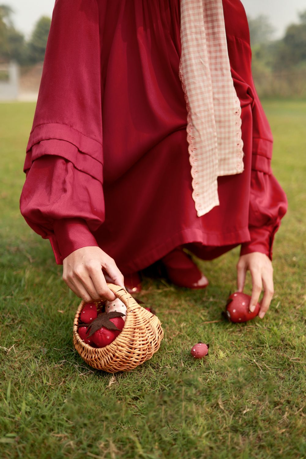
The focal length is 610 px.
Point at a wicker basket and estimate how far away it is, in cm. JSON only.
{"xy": [126, 341], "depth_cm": 100.4}
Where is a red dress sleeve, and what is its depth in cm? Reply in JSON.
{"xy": [262, 186], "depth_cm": 127.6}
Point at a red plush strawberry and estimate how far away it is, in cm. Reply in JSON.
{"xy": [104, 327], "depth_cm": 103.0}
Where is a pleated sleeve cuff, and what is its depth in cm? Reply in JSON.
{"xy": [70, 237], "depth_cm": 103.4}
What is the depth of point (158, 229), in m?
1.237
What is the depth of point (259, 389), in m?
1.027
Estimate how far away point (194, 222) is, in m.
1.196
